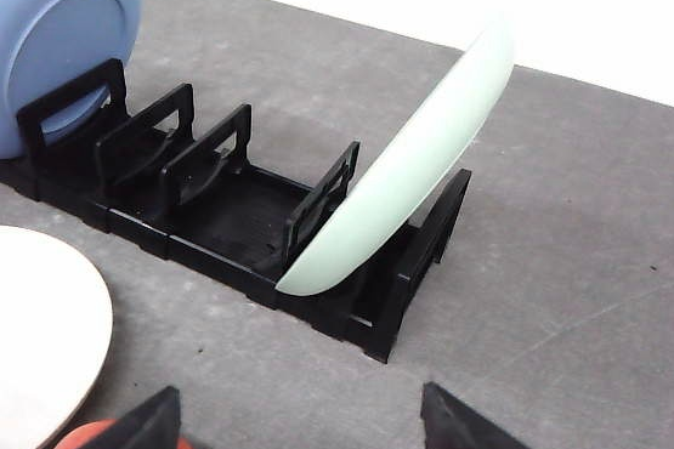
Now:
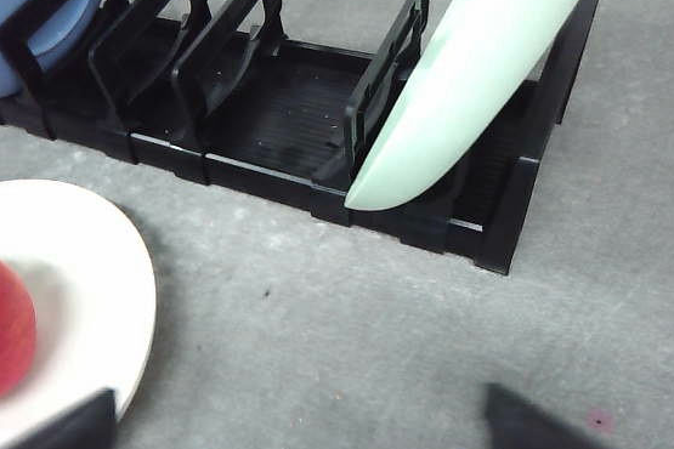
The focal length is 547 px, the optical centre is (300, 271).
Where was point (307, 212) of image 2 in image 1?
[243, 294]
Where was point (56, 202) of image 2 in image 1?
[36, 249]
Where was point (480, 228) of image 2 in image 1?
[370, 324]
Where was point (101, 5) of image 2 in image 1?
[102, 106]
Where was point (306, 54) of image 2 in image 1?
[262, 177]
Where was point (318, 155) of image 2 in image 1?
[259, 252]
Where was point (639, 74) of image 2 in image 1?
[498, 239]
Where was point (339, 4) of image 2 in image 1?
[292, 146]
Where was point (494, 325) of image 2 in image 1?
[371, 399]
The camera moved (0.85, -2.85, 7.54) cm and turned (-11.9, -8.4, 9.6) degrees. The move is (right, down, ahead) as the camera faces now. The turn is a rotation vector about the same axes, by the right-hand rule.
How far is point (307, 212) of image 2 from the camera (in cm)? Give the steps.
In image 1: (243, 294)
Lens distortion: small
With the camera's turn undone = (243, 294) rotated by (11.9, 8.4, -9.6) degrees = (318, 183)
Parallax in y = 183 - 212 = -29 px
Pixels from centre = 183 - 271 = -88 px
Depth = (focal length * move down - pixels from centre * move ahead) / parallax = (547 * (-2.85) - (-88) * 7.54) / (-29) = (-1558.95 - (-663.52)) / (-29) = -895.43 / (-29) = 30.9 cm
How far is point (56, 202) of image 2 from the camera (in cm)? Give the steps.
In image 1: (36, 249)
Lens distortion: small
With the camera's turn undone = (36, 249) rotated by (11.9, 8.4, -9.6) degrees = (115, 175)
Parallax in x = 115 - 56 = 59 px
Pixels from centre = 115 - 300 = -185 px
Depth = (focal length * move right - pixels from centre * move ahead) / parallax = (547 * 0.85 - (-185) * 7.54) / 59 = (464.95 - (-1394.9)) / 59 = 1859.85 / 59 = 31.5 cm
